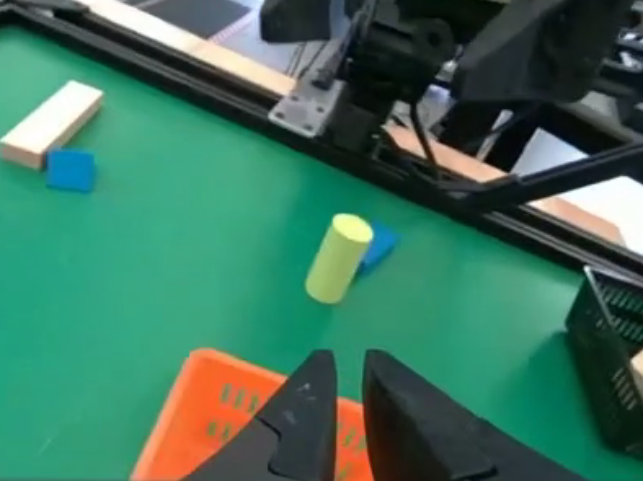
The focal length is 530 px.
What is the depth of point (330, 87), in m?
0.583
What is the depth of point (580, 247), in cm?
54.8
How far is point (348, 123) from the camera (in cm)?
51.1
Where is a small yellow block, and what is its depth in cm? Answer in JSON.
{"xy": [350, 233], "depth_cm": 33.8}
